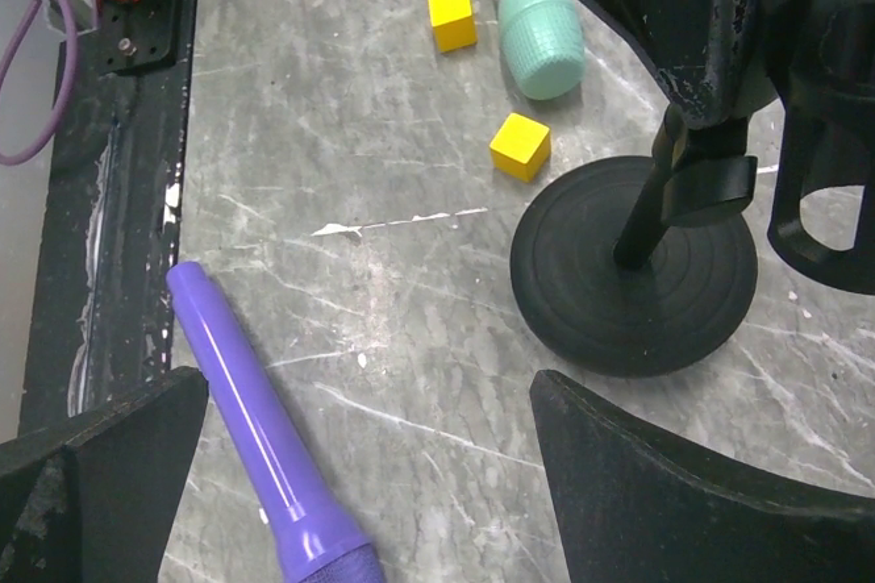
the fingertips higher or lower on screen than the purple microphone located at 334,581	higher
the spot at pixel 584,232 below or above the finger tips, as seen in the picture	above
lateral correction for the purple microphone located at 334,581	left by 1.8 cm
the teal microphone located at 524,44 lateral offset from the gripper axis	right by 8.2 cm
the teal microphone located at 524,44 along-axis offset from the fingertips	23.4 cm
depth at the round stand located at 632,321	28.2 cm
